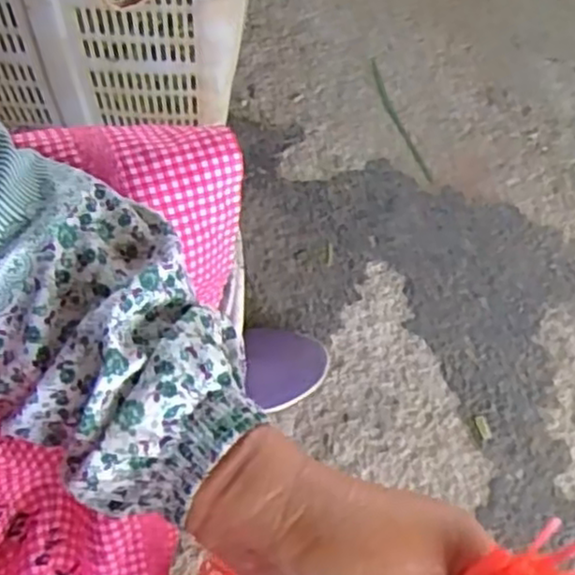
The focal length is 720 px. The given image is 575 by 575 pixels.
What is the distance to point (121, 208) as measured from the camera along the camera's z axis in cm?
33.8

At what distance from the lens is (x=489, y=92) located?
3.372 ft

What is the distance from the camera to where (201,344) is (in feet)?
1.011

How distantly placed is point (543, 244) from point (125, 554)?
25.84 inches

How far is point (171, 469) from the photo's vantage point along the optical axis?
0.976 feet

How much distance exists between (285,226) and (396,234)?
139 mm

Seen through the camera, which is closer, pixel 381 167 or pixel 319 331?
pixel 319 331

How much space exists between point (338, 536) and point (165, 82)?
0.661 m

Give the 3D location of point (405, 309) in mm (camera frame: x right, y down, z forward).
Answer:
(137, 24, 873)

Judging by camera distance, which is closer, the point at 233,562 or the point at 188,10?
the point at 233,562

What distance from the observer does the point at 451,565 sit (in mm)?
297

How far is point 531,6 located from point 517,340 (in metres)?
0.576

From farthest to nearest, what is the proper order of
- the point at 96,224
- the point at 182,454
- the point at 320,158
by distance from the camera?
the point at 320,158, the point at 96,224, the point at 182,454

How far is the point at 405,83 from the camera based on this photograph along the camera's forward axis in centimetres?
102.8

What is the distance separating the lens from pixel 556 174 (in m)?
0.963

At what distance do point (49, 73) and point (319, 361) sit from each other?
0.461m

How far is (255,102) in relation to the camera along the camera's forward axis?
39.28 inches

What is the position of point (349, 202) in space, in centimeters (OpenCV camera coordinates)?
(7.9, -11.0, 92.4)

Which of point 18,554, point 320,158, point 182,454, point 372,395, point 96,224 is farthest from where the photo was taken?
point 320,158

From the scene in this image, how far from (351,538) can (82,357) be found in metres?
0.125

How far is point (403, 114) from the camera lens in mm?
1005

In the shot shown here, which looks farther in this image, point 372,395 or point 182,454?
point 372,395

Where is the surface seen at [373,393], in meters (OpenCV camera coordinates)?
(0.092, 0.114, 0.818)
